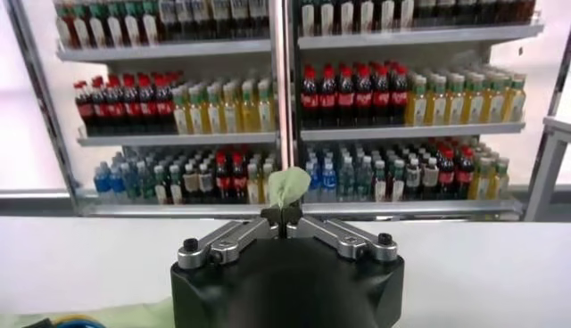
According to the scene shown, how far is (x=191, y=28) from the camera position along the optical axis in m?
1.162

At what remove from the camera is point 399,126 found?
120.3 cm

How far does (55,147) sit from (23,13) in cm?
50.9

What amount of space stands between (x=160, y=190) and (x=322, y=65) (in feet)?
3.113

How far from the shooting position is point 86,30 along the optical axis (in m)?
1.180

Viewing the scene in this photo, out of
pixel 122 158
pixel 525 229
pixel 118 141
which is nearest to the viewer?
pixel 525 229

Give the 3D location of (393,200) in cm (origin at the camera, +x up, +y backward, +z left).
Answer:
(-14.5, -128.1, -45.1)

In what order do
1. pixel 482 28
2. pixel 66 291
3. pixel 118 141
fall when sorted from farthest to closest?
pixel 118 141 > pixel 482 28 > pixel 66 291

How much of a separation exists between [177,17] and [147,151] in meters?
0.691

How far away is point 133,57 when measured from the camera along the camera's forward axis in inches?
46.07

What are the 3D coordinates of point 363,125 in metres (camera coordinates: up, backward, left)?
(0.175, -1.218, -0.307)

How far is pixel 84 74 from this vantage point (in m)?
1.374

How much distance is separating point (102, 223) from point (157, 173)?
0.929m

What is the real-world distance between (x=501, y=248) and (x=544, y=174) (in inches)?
35.79

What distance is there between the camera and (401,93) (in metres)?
1.162

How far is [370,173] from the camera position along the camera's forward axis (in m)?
1.262

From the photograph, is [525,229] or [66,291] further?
[525,229]

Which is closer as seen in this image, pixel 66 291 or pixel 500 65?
pixel 66 291

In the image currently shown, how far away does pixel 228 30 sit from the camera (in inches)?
45.90

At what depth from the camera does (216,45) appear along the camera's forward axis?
3.725 feet

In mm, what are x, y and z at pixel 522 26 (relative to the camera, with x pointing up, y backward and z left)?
(505, -1049, -834)

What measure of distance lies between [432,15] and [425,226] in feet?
3.272

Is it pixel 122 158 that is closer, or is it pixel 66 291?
pixel 66 291
